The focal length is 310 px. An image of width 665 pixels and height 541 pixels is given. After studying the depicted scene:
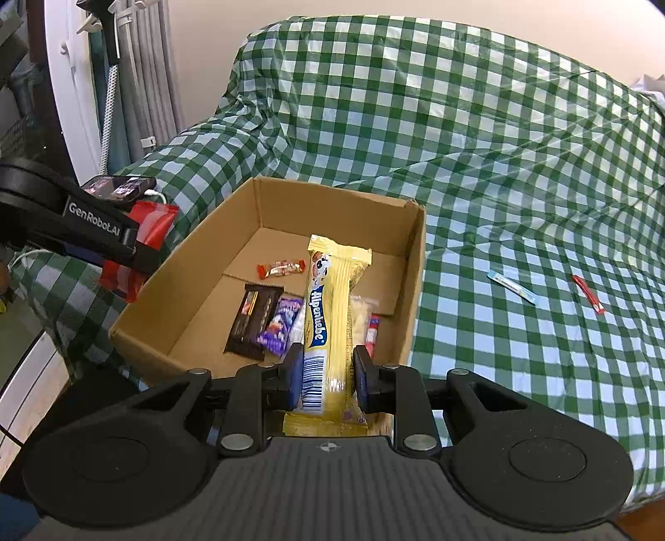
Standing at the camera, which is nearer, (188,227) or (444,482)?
(444,482)

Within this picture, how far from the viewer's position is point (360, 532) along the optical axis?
0.113 ft

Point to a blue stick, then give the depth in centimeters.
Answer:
[511, 287], 46.7 centimeters

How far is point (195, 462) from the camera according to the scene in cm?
4.7

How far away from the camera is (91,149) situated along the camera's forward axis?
808mm

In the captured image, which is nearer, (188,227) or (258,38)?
(188,227)

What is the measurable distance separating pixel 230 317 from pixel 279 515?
0.375m

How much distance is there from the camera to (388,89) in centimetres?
58.5

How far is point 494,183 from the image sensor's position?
56.9cm

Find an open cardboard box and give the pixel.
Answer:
[415, 266]

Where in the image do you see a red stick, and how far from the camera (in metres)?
[588, 293], 0.443 metres

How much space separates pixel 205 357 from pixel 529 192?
68.1cm

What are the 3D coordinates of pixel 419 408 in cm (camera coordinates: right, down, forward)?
(2.2, 3.2, 7.0)

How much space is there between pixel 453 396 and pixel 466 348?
34.8cm

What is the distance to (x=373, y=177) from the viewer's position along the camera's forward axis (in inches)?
24.29

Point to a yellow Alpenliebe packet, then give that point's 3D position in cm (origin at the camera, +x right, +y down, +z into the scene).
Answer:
[328,316], at (0.0, 1.7, 13.8)

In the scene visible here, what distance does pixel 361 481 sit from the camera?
1.82 inches

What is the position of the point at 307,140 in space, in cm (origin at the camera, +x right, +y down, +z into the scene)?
(-5.0, -32.3, 67.9)

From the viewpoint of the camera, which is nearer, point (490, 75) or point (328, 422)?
point (328, 422)

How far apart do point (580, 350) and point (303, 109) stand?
73.8 centimetres

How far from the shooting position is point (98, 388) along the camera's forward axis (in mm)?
303
